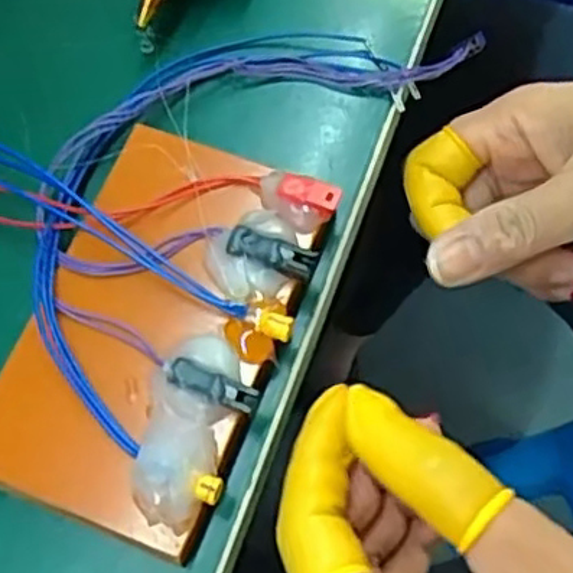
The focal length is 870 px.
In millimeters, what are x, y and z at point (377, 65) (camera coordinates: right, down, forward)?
(32, -78, 300)

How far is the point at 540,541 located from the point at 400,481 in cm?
3.7

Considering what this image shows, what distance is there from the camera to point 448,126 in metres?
0.318

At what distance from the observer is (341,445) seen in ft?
0.805

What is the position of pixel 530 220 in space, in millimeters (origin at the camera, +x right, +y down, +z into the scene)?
(81, -22, 288)

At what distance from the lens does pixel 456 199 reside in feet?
1.034

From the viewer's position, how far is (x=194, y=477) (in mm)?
236

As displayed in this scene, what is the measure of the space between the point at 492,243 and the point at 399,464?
96 millimetres

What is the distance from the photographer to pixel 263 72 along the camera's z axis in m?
0.303

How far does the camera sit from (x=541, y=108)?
301 mm

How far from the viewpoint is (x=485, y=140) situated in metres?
0.309

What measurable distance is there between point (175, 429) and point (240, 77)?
130 millimetres

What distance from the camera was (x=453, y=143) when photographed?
31.7cm

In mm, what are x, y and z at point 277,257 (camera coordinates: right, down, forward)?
(-3, -9, 257)

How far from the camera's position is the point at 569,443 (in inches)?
25.97
